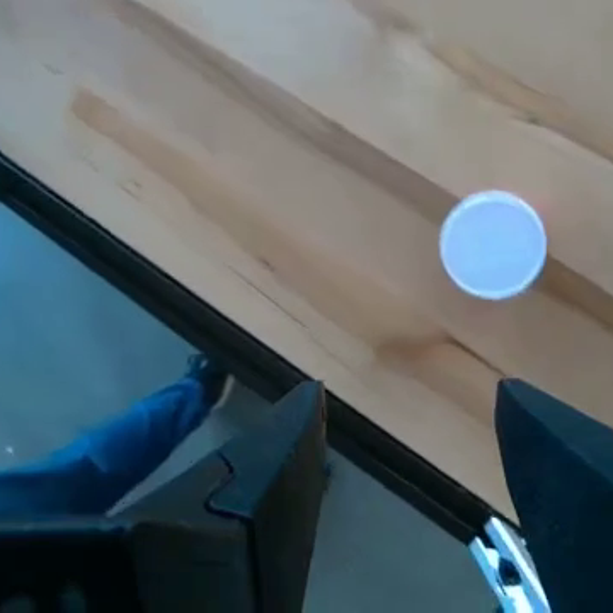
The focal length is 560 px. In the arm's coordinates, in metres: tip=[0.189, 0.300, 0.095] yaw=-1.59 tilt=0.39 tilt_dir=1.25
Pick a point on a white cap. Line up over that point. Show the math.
White cap: pixel (494, 244)
Where the gripper would land: (498, 293)
Error right in the image ≈ 0.006 m
Error up in the image ≈ 0.026 m
Image right, in the arm's axes = (cos(yaw), sin(yaw)) = (cos(-1.59), sin(-1.59)) = (-0.019, -1.000)
Image up, in the arm's axes = (-sin(yaw), cos(yaw)) = (1.000, -0.019)
Move = error right × image right + error up × image up = 0.006 × (-0.019, -1.000) + 0.026 × (1.000, -0.019) = (0.026, -0.006) m
Goal = tip + move = (0.189, 0.300) + (0.026, -0.006) = (0.215, 0.294) m
Length of the move = √(0.026² + (-0.006)²) = 0.027 m
Lined up before the move (within 0.02 m)? 0.027 ≥ 0.02, so no
